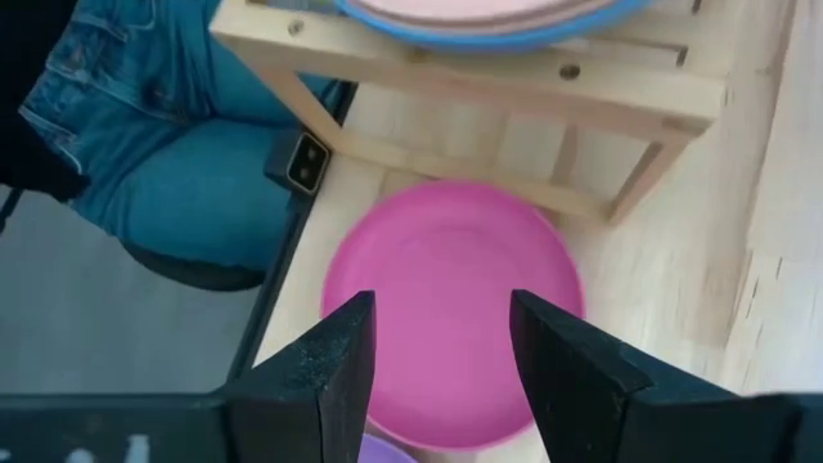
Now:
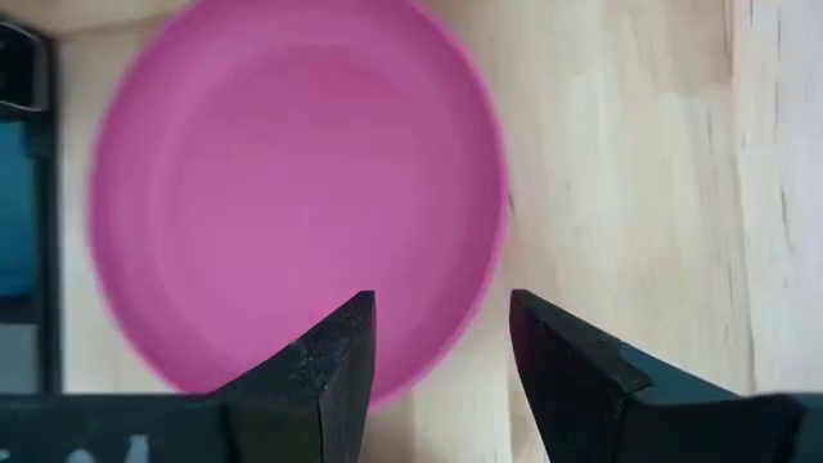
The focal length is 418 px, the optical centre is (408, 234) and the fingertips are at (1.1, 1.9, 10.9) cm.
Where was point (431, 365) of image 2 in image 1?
[497, 443]
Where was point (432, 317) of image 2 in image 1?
[510, 415]
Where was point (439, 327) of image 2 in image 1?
[514, 423]
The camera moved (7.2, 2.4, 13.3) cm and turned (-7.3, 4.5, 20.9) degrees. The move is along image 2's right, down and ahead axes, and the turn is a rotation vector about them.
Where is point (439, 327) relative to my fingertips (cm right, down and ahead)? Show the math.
Match in image 1: (514, 423)
Lens distortion: small
Without the rotation = (514, 423) rotated by (7.3, -4.5, -20.9) degrees = (524, 319)
Disparity in x = 524 - 439 = 85 px
Pixels from centre = 524 - 408 = 116 px
Depth = (focal length × move right - pixels from centre × move ahead) / disparity = (418 × 7.2 - 116 × 13.3) / 85 = (3009.6 - 1542.8) / 85 = 1466.8 / 85 = 17.3 cm
Right of the camera = (x - centre x) × depth / focal length = (439 - 408) × 17.3 / 418 = 1.3 cm
Down from the camera = (y - centre y) × depth / focal length = (327 - 234) × 17.3 / 418 = 3.8 cm
Offset = (right, down, depth) - fingertips = (1.3, 3.8, 17.3) - (1.1, 1.9, 10.9) = (0.2, 1.9, 6.4) cm
If I closed now, would that point be between the fingertips? no
